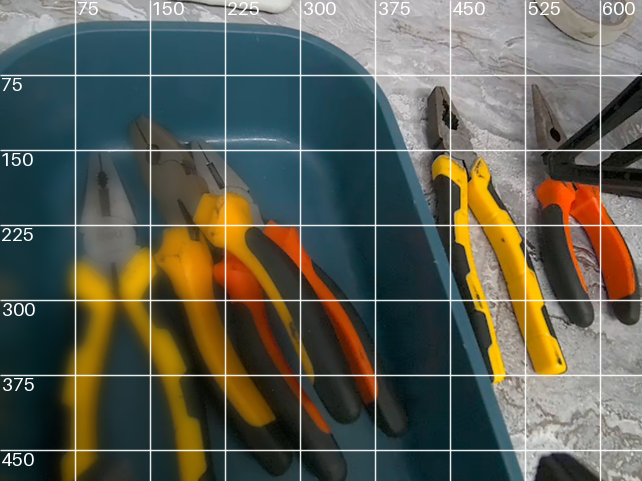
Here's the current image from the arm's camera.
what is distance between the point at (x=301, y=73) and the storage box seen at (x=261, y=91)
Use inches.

0.9 in.

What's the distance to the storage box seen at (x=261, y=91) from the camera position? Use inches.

8.9 in.

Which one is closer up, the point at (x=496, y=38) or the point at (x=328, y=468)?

The point at (x=328, y=468).

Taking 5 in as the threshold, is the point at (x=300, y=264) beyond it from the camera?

Yes.

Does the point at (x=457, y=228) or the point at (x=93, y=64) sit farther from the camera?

The point at (x=457, y=228).

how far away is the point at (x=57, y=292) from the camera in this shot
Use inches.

7.5 in.

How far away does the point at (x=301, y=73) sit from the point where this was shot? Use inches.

8.6 in.

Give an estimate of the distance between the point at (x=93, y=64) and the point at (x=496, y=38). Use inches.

11.6 in.

